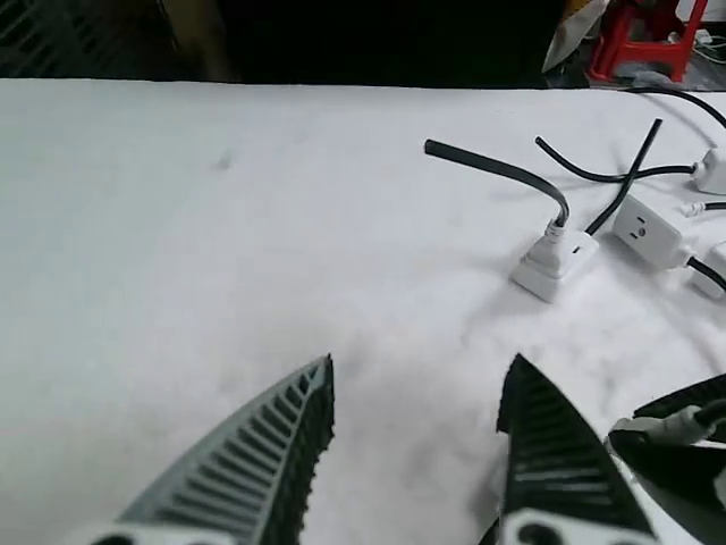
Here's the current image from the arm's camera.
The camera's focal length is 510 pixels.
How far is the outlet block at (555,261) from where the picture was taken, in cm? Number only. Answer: 27.4
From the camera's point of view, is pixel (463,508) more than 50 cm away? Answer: No.
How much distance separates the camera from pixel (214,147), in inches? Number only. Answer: 13.7
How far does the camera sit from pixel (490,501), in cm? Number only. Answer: 21.8
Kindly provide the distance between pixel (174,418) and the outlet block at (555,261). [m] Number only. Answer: 0.206
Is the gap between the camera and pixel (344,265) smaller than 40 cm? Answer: Yes.
